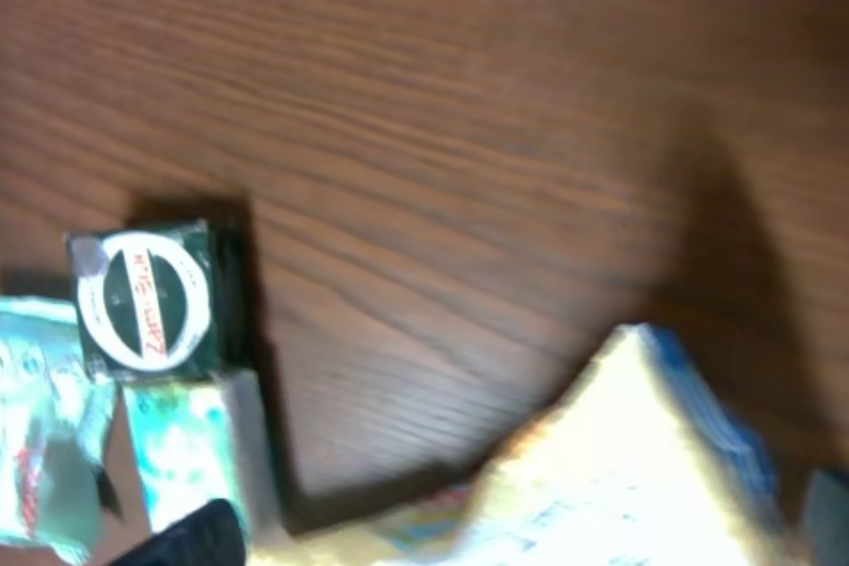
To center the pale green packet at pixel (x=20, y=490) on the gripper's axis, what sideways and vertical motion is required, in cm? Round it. left 21, down 10
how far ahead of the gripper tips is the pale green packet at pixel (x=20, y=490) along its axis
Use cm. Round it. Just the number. 13
